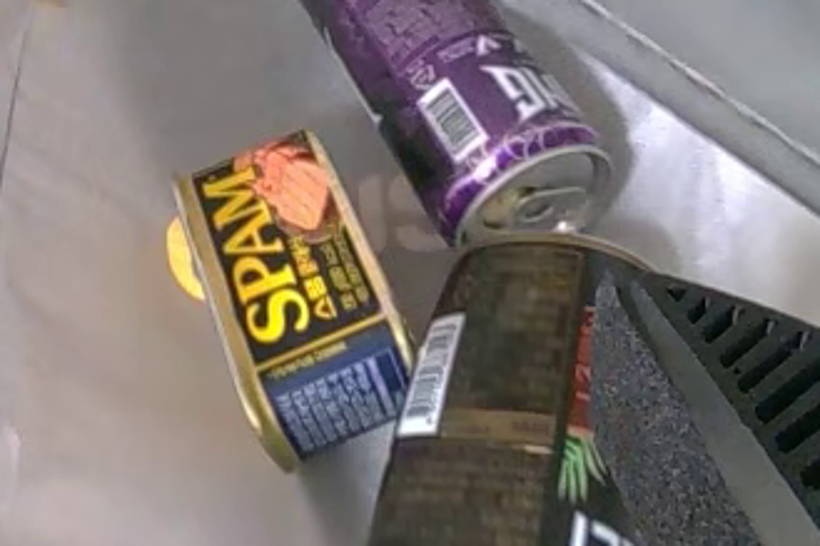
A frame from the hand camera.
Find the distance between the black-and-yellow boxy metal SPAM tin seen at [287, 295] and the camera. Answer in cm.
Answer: That's 28 cm.
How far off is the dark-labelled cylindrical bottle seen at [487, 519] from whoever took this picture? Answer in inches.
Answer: Depth: 9 in.
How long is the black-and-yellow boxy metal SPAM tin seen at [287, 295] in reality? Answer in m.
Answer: That's around 0.10 m.
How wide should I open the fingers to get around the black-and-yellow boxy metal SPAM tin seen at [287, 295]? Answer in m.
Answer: Probably around 0.05 m.
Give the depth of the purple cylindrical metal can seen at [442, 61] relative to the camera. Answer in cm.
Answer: The depth is 30 cm.
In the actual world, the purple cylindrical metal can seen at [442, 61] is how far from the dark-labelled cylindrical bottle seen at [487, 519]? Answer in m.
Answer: That's roughly 0.14 m.
